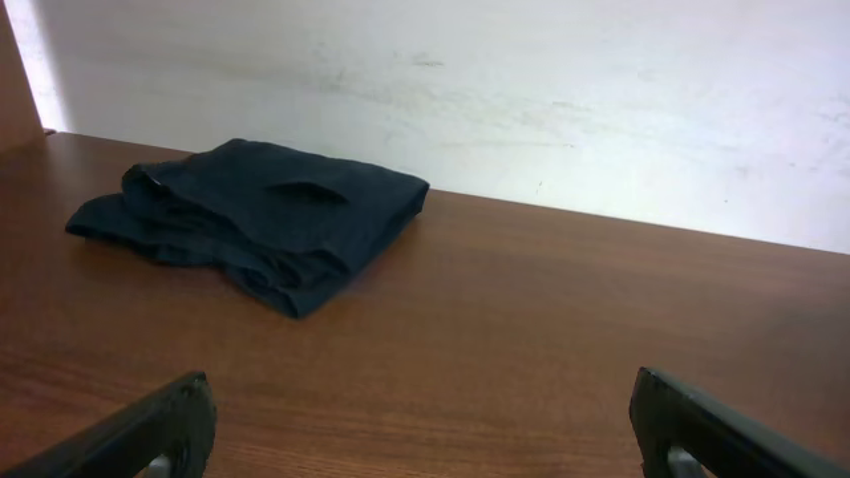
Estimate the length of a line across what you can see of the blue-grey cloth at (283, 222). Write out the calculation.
Physical size ≈ 23.9 cm
Edge pixels: (126, 171), (377, 254)
Size in the image = sqrt((377 - 126)^2 + (254 - 171)^2) = 264 px
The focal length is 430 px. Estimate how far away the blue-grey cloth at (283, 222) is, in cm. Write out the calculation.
Depth = focal length * physical size / size in the image = 430 * 23.9 / 264 = 38.9 cm
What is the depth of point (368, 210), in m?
0.445
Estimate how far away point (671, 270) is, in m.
0.517
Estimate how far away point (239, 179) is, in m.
0.469
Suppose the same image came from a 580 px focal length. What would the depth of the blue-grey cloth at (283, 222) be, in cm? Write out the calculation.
Depth = focal length * physical size / size in the image = 580 * 23.9 / 264 = 52.5 cm
